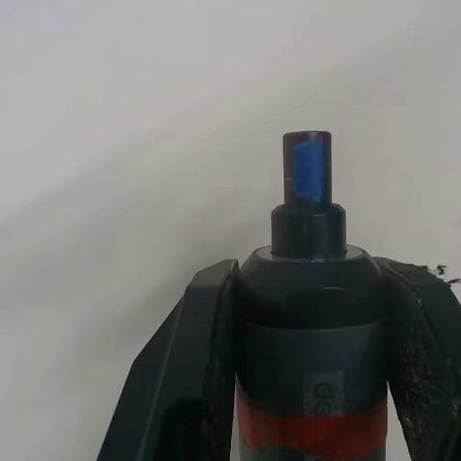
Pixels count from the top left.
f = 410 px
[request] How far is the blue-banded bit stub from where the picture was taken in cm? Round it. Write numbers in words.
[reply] eight centimetres
